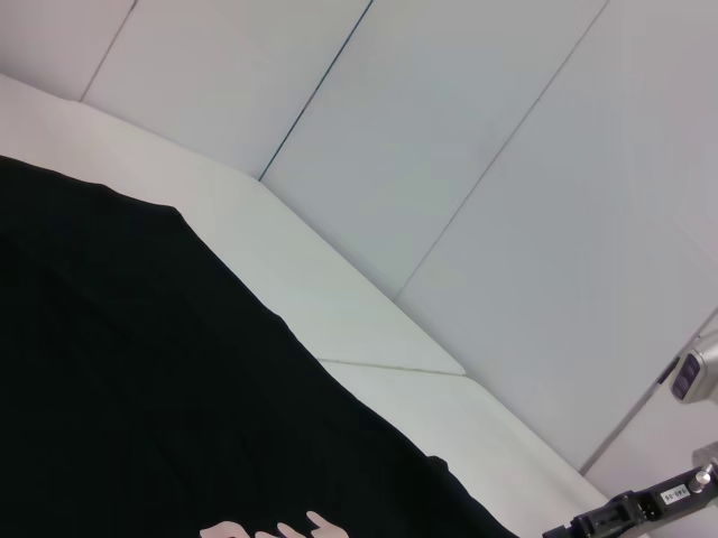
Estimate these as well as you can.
Distance of the spot at column 661, row 174 from camera < 50 inches? Answer: Yes.
Which has the larger depth value, the spot at column 392, row 55 or the spot at column 130, row 386? Use a full sentence. Answer: Of the spot at column 392, row 55 and the spot at column 130, row 386, the one farther from the camera is the spot at column 392, row 55.
Compared with the spot at column 310, row 516, is the spot at column 364, row 65 closer to the camera? Answer: No.
From this vantage point, how far off is the spot at column 117, row 400, in inches? Use a full sentence. Answer: In camera coordinates, the spot at column 117, row 400 has a depth of 16.5 inches.
Let me know the depth of the spot at column 402, row 37. (Unit: inches) Use a full sentence. Answer: The scene depth at the spot at column 402, row 37 is 45.1 inches.
What is the Euclidean distance between the spot at column 402, row 37 and the spot at column 117, row 400, in inches? Use a full sentence. Answer: distance from the spot at column 402, row 37 to the spot at column 117, row 400 is roughly 35.3 inches
Could you tell me how far apart the spot at column 310, row 516 and the spot at column 364, row 65 really are, in inches? Use a full sentence. Answer: The direct distance between the spot at column 310, row 516 and the spot at column 364, row 65 works out to 35.9 inches.
